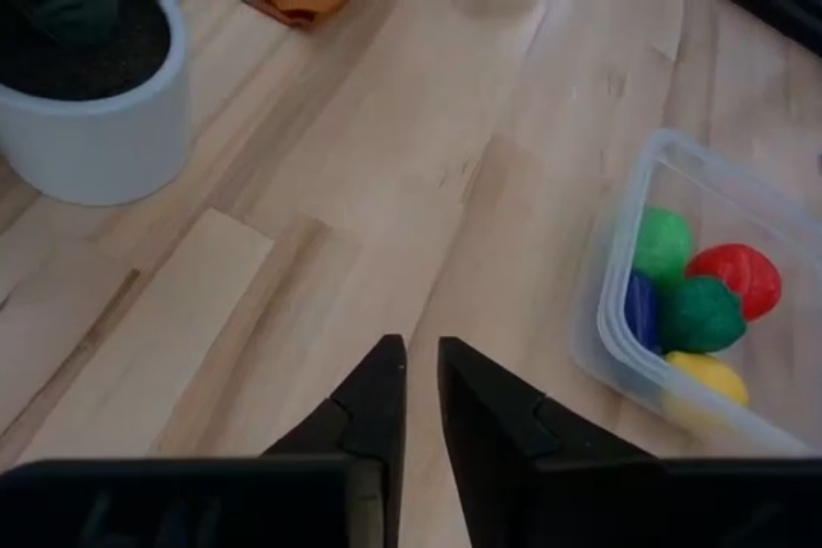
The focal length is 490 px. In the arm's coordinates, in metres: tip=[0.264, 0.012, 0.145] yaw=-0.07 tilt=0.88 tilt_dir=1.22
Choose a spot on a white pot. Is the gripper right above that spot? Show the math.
White pot: at (98, 149)
Spot straight below the gripper: (302, 458)
Offset right in the picture: about -0.109 m
Offset up in the picture: about 0.118 m
Picture right, in the arm's axes = (cos(yaw), sin(yaw)) = (cos(-0.07), sin(-0.07)) = (0.998, -0.070)
Picture up, in the arm's axes = (-sin(yaw), cos(yaw)) = (0.070, 0.998)
Move = offset right * picture right + offset up * picture up = -0.109 * (0.998, -0.070) + 0.118 * (0.070, 0.998) = (-0.101, 0.125) m
Goal = tip + move = (0.264, 0.012) + (-0.101, 0.125) = (0.163, 0.137) m
Distance to move = sqrt((-0.101)^2 + 0.125^2) = 0.161 m
Lined up (within 0.02 m)? 0.161 >= 0.02, so no
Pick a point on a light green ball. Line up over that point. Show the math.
Light green ball: at (664, 245)
Spot straight below the gripper: (302, 458)
Offset right in the picture: about 0.206 m
Offset up in the picture: about 0.126 m
Picture right, in the arm's axes = (cos(yaw), sin(yaw)) = (cos(-0.07), sin(-0.07)) = (0.998, -0.070)
Picture up, in the arm's axes = (-sin(yaw), cos(yaw)) = (0.070, 0.998)
Move = offset right * picture right + offset up * picture up = 0.206 * (0.998, -0.070) + 0.126 * (0.070, 0.998) = (0.214, 0.111) m
Goal = tip + move = (0.264, 0.012) + (0.214, 0.111) = (0.478, 0.123) m
Distance to move = sqrt(0.214^2 + 0.111^2) = 0.241 m
Already lined up (within 0.02 m)? 0.241 >= 0.02, so no
